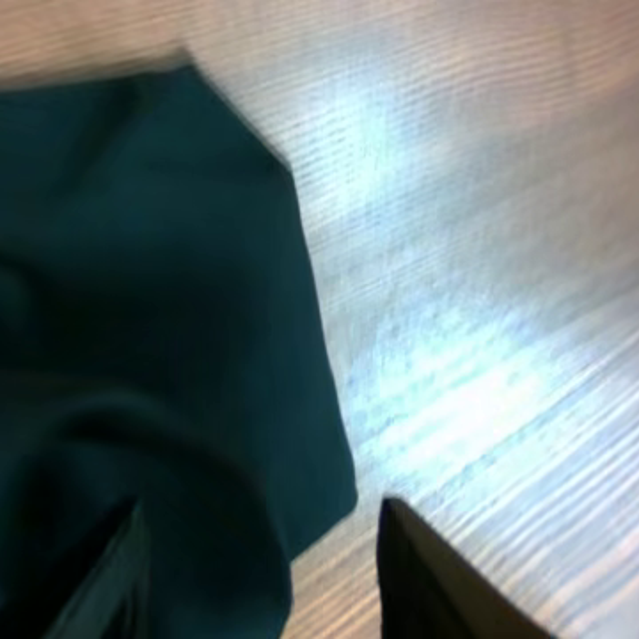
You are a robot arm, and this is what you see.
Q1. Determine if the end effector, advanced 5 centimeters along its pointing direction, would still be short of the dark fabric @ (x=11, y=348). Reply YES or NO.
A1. YES

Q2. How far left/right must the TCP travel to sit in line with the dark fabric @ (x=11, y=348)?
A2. left by 6.8 centimeters

